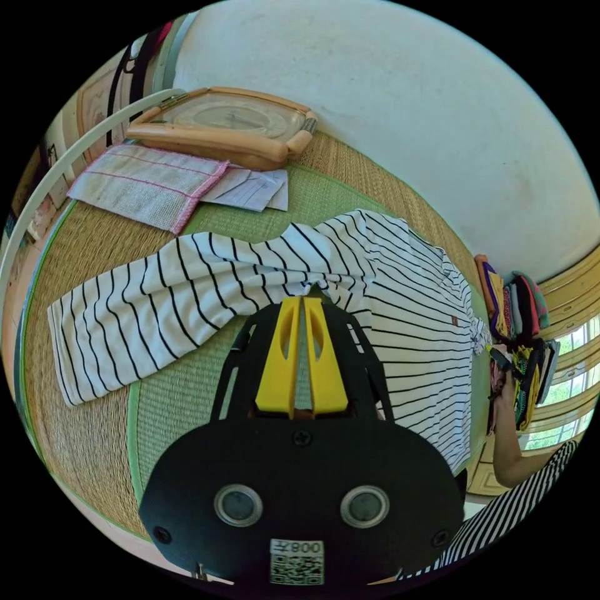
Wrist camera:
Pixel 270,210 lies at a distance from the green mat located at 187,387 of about 13.1 inches.
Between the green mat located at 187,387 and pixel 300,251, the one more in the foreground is the green mat located at 187,387.
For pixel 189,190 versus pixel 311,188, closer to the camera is pixel 189,190.
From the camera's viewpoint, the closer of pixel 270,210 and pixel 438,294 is pixel 270,210.
